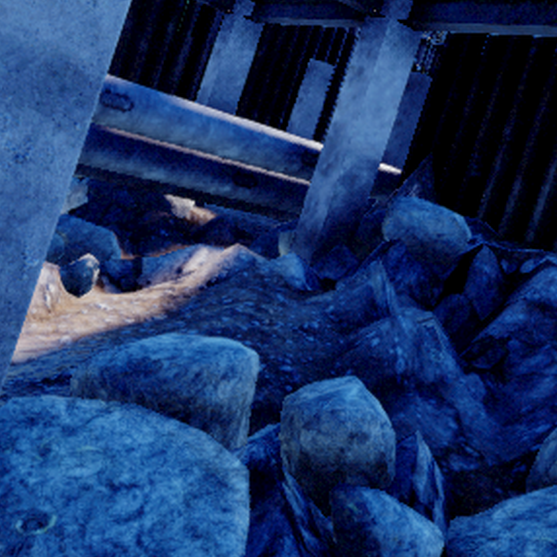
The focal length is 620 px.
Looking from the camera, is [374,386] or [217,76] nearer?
[374,386]

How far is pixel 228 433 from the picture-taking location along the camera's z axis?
3.53m

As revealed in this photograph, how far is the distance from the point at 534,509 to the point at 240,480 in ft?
5.64

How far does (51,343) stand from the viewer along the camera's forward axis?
5.68 m

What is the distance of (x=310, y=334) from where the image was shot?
567 centimetres

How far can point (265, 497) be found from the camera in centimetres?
294

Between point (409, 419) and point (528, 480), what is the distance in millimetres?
895

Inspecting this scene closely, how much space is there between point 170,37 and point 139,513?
1538cm

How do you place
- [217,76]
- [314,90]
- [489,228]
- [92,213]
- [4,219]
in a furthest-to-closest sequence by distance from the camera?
1. [314,90]
2. [217,76]
3. [92,213]
4. [489,228]
5. [4,219]

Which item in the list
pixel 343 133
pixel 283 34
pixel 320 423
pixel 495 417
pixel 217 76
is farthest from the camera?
pixel 283 34

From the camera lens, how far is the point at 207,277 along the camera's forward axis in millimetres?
7507

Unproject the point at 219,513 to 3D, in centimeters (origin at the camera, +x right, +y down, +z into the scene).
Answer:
(-19, 84, 263)

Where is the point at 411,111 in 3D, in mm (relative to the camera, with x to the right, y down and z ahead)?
(3287, -4089, 14600)

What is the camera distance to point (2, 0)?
1609mm

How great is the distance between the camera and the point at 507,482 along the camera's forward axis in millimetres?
4216

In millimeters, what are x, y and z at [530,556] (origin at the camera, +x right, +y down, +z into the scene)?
(1207, 1279, 3063)

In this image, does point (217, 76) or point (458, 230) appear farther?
point (217, 76)

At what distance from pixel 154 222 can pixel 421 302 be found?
5713 mm

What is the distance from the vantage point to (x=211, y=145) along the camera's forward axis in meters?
9.47

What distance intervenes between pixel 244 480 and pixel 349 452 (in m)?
0.77

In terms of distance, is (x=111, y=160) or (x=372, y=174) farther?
(x=111, y=160)

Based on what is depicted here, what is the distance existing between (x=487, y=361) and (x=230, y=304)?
2466 mm

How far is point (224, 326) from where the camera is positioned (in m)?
5.57
